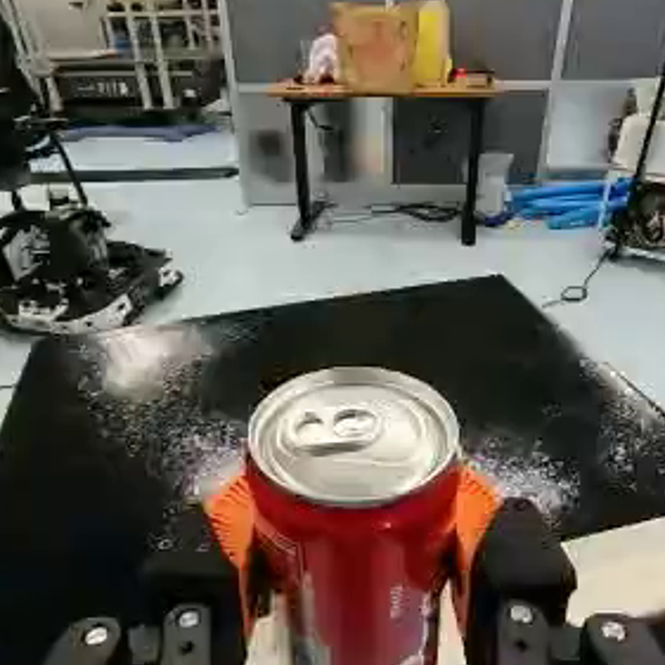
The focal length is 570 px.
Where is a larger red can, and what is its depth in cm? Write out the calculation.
Pixel: (351, 469)
Opposite edges: (261, 545), (448, 545)
Size in the image = 448 - 261 = 187 px
Physical size ≈ 4.9 cm
Depth = focal length × physical size / size in the image = 570 × 4.9 / 187 = 14.9 cm
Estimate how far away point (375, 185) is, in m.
3.299
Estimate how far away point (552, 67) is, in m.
2.729
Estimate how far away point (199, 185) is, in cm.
389.8
